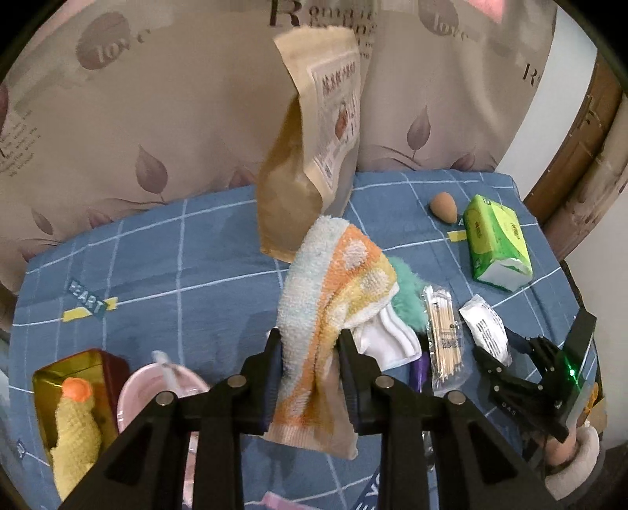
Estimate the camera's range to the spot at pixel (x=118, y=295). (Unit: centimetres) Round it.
25 cm.
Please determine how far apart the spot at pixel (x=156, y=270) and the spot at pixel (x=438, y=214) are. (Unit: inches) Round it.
16 in.
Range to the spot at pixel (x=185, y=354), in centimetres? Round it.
22 cm.
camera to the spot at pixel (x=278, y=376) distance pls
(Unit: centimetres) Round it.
9 cm.
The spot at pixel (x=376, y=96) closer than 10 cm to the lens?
No.
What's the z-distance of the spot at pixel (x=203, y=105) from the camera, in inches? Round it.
9 in.
